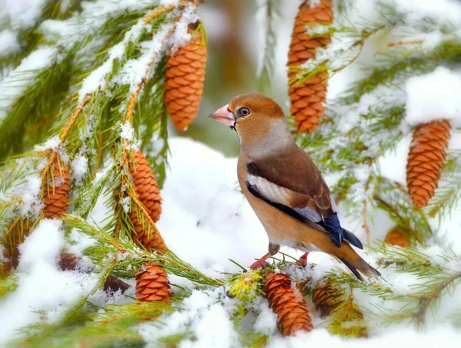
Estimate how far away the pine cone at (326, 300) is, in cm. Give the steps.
Endpoints: (326, 283), (326, 316)
Physical size: about 2.0 cm
Size in pixels = 316 - 283 = 33 px
Focal length: about 4910 px
Depth = focal length * physical size / size in pixels = 4910 * 2.0 / 33 = 297.6 cm
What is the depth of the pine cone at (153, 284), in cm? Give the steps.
Endpoints: (151, 261), (151, 301)
Physical size: about 2.4 cm
Size in pixels = 301 - 261 = 40 px
Depth = focal length * physical size / size in pixels = 4910 * 2.4 / 40 = 294.6 cm
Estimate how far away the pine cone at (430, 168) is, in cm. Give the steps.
Endpoints: (437, 119), (417, 208)
Physical size: about 5.7 cm
Size in pixels = sqrt((437 - 417)^2 + (208 - 119)^2) = 91 px
Depth = focal length * physical size / size in pixels = 4910 * 5.7 / 91 = 307.5 cm
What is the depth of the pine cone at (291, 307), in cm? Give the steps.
Endpoints: (271, 270), (294, 333)
Physical size: about 4.1 cm
Size in pixels = sqrt((294 - 271)^2 + (333 - 270)^2) = 67 px
Depth = focal length * physical size / size in pixels = 4910 * 4.1 / 67 = 300.5 cm
